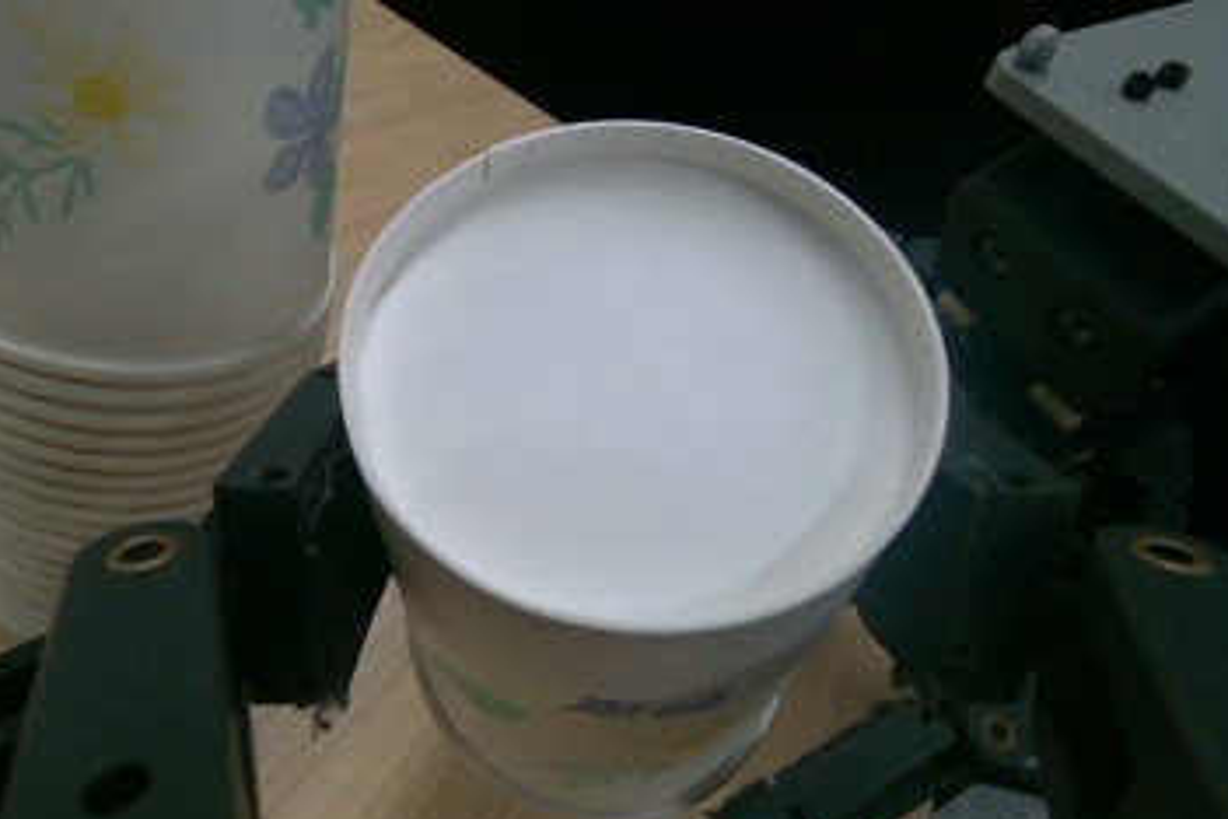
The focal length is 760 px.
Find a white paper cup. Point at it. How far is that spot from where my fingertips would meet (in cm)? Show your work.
Where the fingertips would meet: at (631, 433), depth: about 11.2 cm
White paper cup: at (648, 376), depth: about 7.5 cm
Forward = object depth - fingertip depth = 7.5 - 11.2 = -3.7 cm
Right of the fingertips: about -0.1 cm
Down from the fingertips: about -0.6 cm
Total distance = sqrt(forward^2 + right^2 + down^2) = sqrt((-3.7)^2 + (-0.1)^2 + (-0.6)^2) = 3.7 cm
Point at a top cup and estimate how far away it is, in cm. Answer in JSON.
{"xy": [113, 127], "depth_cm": 9.9}
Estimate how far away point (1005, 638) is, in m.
0.078
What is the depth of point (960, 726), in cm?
12.2
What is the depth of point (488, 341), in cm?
7.8
